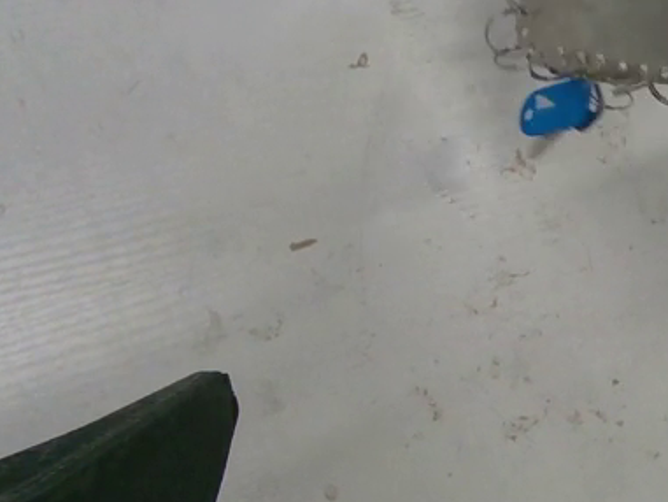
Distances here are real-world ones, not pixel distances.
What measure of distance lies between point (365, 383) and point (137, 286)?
0.105 m

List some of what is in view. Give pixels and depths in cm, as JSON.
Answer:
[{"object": "blue-headed key", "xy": [558, 107], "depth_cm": 37.1}, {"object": "bare desk", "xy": [92, 137], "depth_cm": 32.6}]

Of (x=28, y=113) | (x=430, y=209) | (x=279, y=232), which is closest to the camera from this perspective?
(x=28, y=113)

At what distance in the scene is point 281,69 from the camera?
13.99 inches

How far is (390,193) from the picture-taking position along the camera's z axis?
14.31 inches

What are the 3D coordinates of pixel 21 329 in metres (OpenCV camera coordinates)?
(-0.114, 0.030, 0.308)

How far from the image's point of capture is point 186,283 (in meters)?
0.329

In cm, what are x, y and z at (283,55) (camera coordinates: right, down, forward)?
(-2.1, -8.7, 35.6)

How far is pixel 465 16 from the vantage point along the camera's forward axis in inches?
15.39

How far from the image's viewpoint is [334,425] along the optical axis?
13.36 inches

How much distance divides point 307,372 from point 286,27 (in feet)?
0.510

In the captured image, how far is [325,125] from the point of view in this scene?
358 mm

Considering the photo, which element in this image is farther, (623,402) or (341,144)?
(623,402)

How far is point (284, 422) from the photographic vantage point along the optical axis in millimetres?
332

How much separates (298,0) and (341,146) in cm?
6.8

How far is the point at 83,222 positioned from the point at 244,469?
11.8 cm

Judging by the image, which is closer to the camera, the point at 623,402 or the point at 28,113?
the point at 28,113

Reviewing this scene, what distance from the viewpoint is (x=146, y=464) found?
0.117 m
